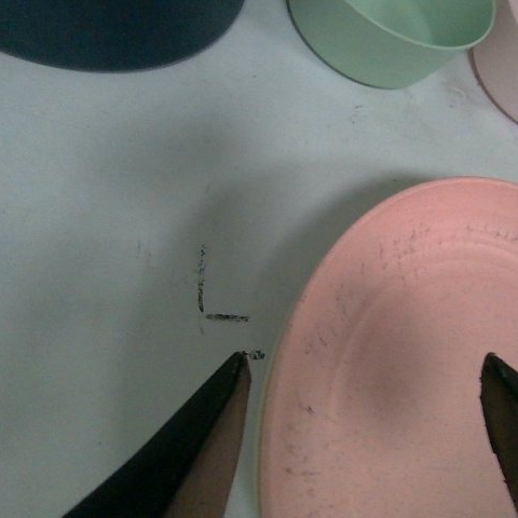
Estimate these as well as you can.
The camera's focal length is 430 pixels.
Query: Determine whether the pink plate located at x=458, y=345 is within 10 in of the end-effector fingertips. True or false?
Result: True.
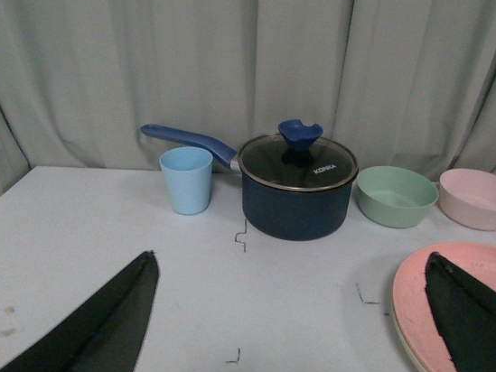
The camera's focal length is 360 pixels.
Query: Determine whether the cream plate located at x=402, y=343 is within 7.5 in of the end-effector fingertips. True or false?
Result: False.
